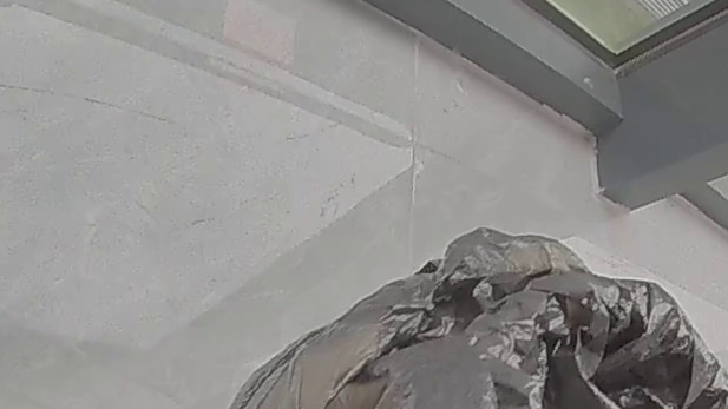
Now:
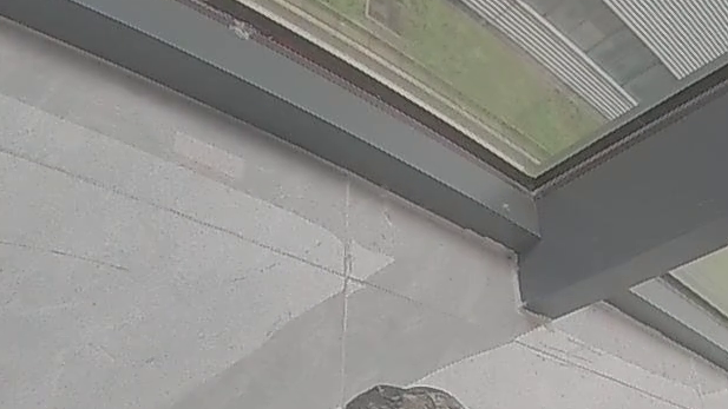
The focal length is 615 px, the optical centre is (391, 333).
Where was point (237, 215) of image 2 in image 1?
[295, 69]
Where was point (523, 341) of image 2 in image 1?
[599, 230]
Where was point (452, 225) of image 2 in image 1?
[527, 100]
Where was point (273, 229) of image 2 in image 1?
[334, 87]
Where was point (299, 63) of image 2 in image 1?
out of view
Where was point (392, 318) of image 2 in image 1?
[463, 194]
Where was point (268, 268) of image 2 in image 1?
[329, 129]
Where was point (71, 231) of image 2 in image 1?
[107, 78]
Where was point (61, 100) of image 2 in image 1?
out of view
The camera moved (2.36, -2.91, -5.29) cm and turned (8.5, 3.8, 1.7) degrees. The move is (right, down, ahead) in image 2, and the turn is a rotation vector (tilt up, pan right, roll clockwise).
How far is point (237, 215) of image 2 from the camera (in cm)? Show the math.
In image 1: (295, 69)
Lens distortion: too large to triangulate
Estimated depth ≈ 50.6 cm
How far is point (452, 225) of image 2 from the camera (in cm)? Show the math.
In image 1: (527, 100)
Lens distortion: too large to triangulate
Estimated depth ≈ 69.7 cm
